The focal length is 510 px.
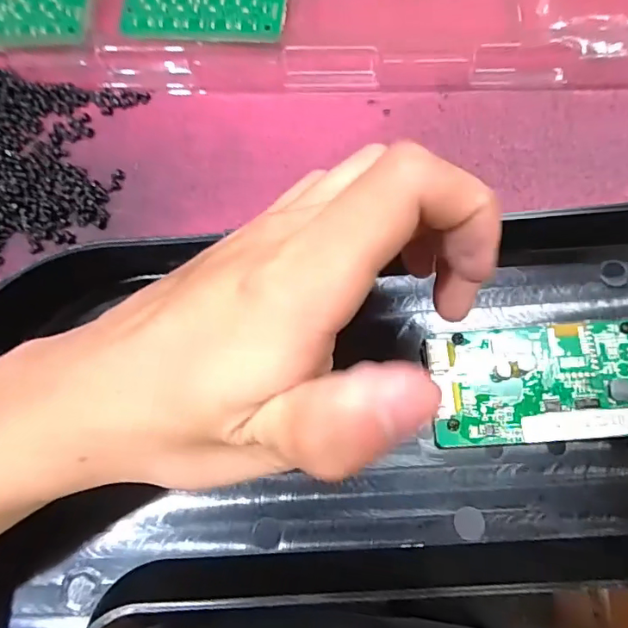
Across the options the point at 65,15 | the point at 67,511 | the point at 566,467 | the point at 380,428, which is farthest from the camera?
the point at 65,15

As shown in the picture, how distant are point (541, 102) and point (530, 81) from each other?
1.4 centimetres

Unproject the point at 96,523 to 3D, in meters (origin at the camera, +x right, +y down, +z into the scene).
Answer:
(-0.097, 0.094, 0.238)

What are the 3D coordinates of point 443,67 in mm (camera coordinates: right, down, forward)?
(71, -135, 270)

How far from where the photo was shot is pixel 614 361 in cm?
21.0

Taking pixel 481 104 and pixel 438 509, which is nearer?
pixel 438 509

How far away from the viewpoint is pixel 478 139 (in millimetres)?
259

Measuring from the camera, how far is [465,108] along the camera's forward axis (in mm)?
265

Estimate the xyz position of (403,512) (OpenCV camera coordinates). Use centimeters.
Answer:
(3.7, 8.1, 21.1)

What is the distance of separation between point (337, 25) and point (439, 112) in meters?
0.079

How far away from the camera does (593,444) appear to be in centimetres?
21.0

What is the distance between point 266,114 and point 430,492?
204 millimetres

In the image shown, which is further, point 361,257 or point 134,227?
point 134,227

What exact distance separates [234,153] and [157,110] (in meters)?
0.052

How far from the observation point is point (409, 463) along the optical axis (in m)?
0.215

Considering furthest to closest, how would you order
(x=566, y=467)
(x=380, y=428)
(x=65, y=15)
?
(x=65, y=15), (x=566, y=467), (x=380, y=428)

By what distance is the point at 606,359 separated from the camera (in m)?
0.211

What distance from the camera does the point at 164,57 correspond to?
0.280m

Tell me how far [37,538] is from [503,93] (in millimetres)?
307

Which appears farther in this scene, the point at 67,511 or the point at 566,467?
the point at 67,511

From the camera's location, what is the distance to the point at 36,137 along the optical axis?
275 millimetres

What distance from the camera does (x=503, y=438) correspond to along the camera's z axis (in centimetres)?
20.8
